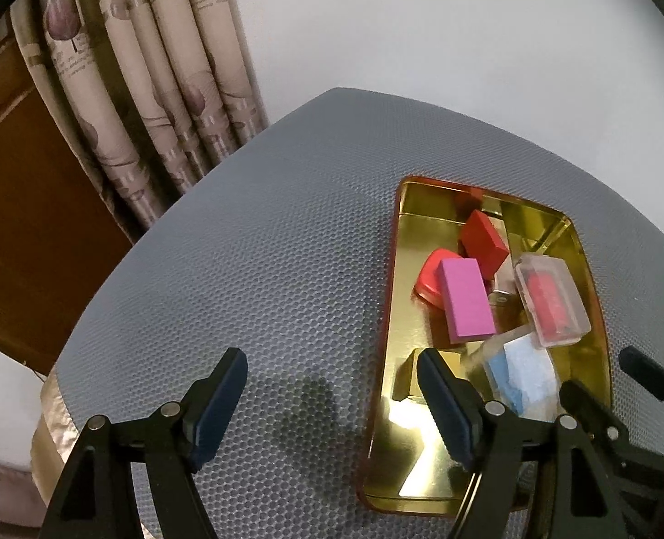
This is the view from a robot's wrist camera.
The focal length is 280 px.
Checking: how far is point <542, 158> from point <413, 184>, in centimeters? It comes to 34.7 cm.
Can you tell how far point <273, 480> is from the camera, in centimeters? It's 14.9 cm away.
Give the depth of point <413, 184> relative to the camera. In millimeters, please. Roughly 230 mm.
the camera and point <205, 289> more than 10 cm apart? yes
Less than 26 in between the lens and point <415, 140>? yes
